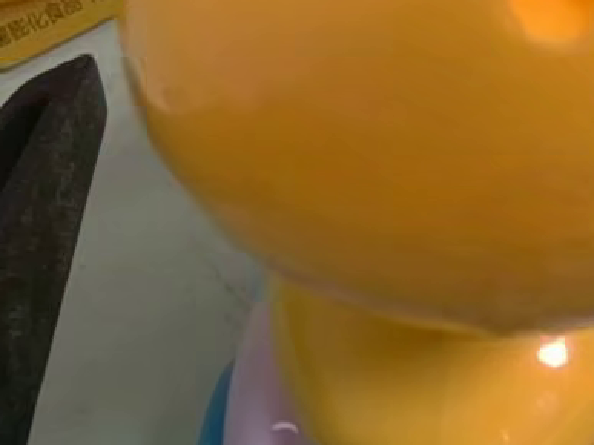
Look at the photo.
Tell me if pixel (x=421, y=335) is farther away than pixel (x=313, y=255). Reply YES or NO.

YES

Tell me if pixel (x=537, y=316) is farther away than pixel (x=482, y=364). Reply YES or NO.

NO

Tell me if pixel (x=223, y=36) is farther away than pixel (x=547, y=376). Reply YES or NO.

NO

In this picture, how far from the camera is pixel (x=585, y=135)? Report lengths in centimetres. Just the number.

4.6

